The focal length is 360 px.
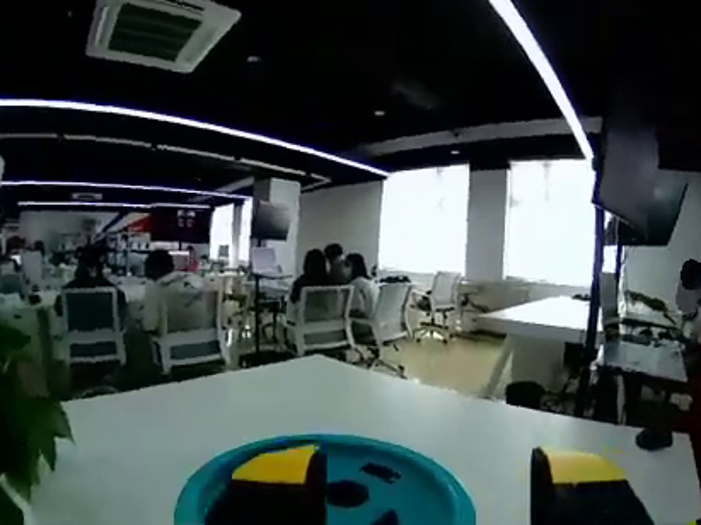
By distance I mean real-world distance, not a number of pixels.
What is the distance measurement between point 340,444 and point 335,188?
6191 mm

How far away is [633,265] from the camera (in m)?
3.369

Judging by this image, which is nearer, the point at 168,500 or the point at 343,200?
the point at 168,500

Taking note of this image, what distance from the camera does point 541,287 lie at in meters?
4.199

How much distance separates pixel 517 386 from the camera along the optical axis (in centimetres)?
212.4

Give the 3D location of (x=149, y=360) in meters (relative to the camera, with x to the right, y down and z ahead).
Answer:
(-1.527, 0.666, 2.298)

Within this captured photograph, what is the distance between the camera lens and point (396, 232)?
5642 millimetres

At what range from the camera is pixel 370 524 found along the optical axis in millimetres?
180

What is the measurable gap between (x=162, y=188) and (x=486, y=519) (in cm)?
677.1

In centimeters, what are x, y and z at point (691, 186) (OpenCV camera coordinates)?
(402.9, -108.5, 281.8)

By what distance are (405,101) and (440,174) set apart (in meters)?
1.755

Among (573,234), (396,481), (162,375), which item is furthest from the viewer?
(573,234)

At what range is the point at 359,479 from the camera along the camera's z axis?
234mm

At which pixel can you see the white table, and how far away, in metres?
[157,444], 0.566 metres

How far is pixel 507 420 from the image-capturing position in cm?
69.6

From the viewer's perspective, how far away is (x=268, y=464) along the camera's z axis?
3.72 inches

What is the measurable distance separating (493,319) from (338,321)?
3.732ft

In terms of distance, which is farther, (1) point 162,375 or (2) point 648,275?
(2) point 648,275
